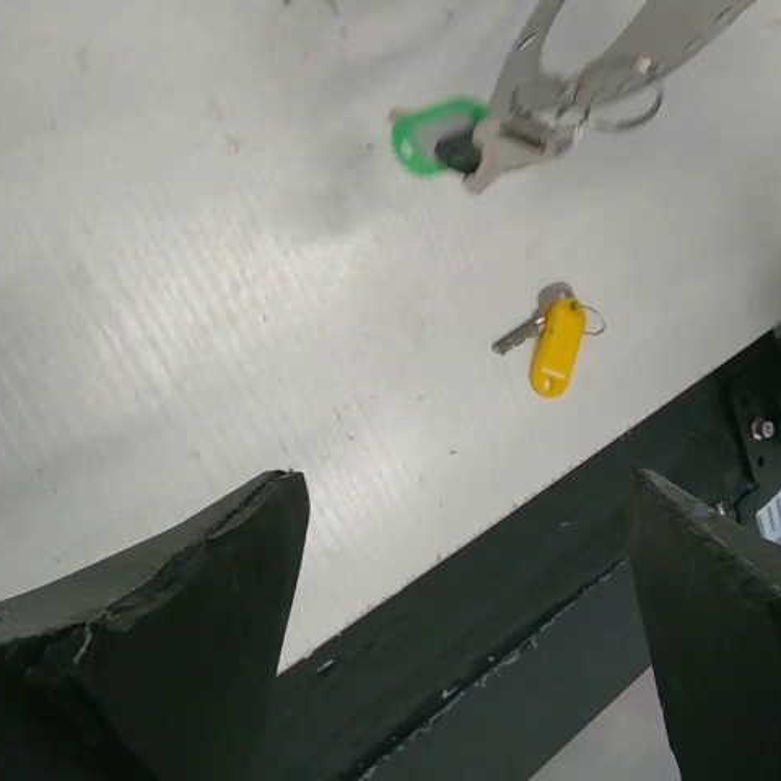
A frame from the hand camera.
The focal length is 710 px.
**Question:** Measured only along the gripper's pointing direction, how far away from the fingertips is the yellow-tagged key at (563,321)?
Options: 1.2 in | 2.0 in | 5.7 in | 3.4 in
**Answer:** 5.7 in

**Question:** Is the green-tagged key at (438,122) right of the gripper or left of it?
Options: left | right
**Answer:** left

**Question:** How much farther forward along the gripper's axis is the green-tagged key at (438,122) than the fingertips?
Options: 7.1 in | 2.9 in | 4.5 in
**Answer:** 7.1 in

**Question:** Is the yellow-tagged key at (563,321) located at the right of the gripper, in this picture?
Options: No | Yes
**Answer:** Yes

